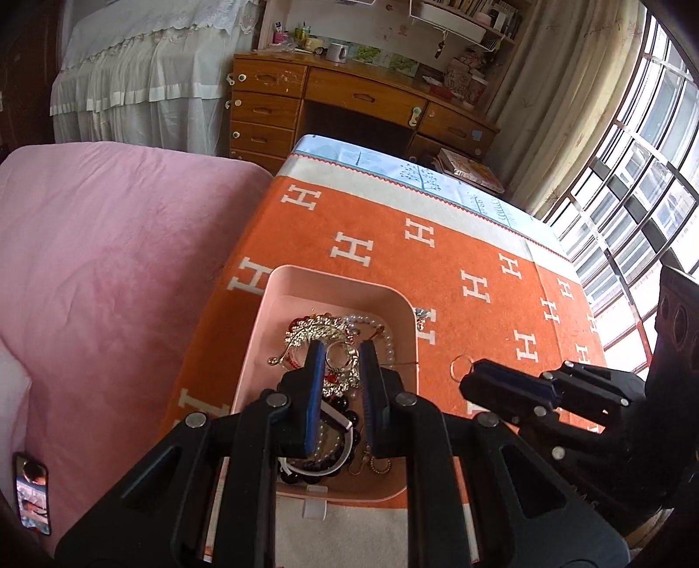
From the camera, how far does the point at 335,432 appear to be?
0.189 m

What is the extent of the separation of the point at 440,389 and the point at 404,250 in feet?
0.590

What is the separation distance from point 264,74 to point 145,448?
1244 millimetres

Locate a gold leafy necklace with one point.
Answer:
(315, 330)

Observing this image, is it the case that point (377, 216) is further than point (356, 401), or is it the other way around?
point (377, 216)

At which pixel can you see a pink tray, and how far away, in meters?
(341, 289), 0.244 meters

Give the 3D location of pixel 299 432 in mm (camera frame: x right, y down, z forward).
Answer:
(-13, 48, 70)

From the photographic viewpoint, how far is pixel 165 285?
0.366 m

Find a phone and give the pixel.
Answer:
(33, 498)

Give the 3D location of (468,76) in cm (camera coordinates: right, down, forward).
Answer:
(64.8, -101.6, 99.0)

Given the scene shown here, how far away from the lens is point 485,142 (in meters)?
0.965

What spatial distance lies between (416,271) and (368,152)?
11.98 inches

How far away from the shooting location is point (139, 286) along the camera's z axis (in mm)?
350

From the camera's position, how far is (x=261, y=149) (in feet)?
3.803

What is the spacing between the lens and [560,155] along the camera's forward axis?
0.552 meters

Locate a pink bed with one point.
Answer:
(109, 262)

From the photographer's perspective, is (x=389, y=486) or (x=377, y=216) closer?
(x=389, y=486)

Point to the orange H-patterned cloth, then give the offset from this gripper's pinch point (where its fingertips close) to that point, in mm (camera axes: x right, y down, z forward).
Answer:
[393, 227], offset (71, -99, 236)

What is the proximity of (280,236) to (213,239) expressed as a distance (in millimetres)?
210

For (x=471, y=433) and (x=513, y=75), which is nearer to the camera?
(x=471, y=433)

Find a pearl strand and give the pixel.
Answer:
(388,339)

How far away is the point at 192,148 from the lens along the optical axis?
105.2 centimetres

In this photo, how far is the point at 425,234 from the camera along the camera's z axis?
374 mm
